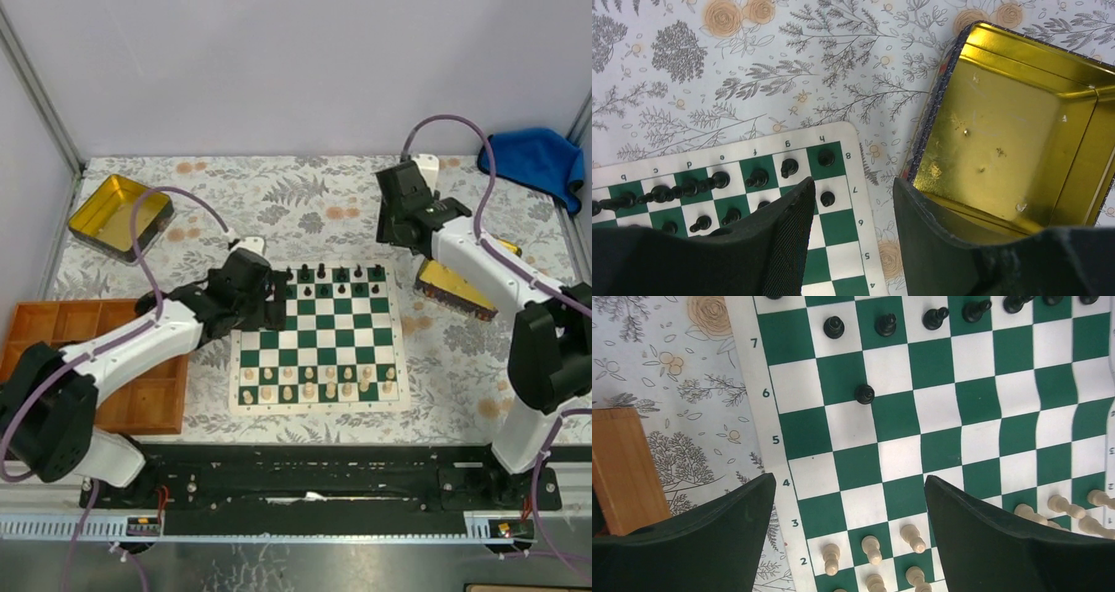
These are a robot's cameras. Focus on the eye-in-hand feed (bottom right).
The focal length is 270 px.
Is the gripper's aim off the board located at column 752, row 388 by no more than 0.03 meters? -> no
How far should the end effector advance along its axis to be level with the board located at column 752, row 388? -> ~3.2 inches
